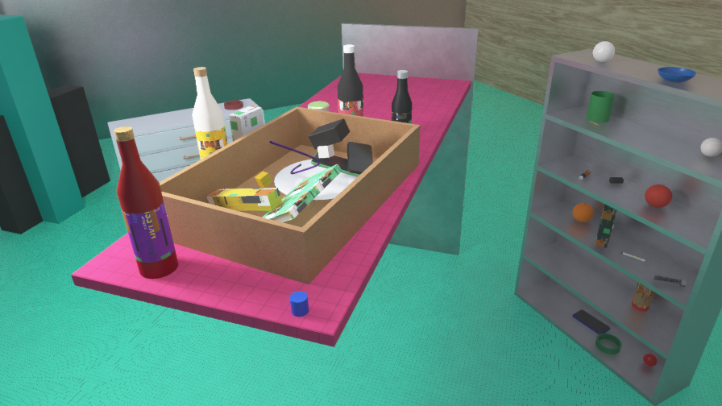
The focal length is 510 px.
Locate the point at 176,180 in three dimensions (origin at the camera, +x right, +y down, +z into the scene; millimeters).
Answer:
(-415, -52, 1158)

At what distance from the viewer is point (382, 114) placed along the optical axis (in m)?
1.839

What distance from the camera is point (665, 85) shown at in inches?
58.65

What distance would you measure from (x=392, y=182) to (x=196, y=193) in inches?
18.90

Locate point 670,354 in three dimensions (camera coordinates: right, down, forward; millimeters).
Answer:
(1019, 501, 1696)

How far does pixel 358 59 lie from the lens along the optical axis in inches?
90.84

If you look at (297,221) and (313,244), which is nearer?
(313,244)

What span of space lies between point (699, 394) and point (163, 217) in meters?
1.927

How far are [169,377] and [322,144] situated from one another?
120.0 centimetres

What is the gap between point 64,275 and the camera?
254.9cm

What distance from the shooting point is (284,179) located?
4.477 ft

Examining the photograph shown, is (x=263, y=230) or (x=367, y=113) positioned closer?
(x=263, y=230)

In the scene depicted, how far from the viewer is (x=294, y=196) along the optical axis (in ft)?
3.803

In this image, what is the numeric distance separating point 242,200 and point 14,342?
1.635 m

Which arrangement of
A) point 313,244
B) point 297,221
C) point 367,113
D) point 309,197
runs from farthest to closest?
point 367,113 → point 297,221 → point 309,197 → point 313,244

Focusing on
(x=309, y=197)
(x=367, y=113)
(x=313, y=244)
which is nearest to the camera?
(x=313, y=244)

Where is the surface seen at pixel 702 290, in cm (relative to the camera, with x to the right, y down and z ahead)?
(103.8, 26.6, 156.4)

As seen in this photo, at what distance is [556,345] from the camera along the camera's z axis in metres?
2.068

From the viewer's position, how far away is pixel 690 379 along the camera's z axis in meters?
1.853

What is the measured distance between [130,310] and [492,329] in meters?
1.592

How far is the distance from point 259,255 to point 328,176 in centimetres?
25.2

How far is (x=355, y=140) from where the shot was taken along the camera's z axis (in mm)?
1506

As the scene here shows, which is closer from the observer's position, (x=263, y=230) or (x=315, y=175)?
(x=263, y=230)
